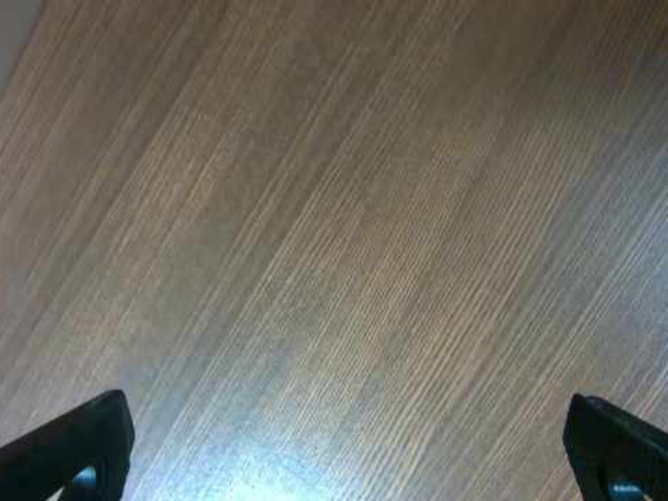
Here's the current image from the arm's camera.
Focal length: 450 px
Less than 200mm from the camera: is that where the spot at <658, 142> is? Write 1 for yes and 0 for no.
0
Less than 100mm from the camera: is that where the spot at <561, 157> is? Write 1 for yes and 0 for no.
0
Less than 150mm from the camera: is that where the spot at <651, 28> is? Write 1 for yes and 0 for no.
0
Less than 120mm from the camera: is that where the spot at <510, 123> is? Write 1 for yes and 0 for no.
0
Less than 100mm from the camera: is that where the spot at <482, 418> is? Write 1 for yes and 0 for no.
0
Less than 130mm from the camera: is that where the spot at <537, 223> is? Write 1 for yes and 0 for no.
0
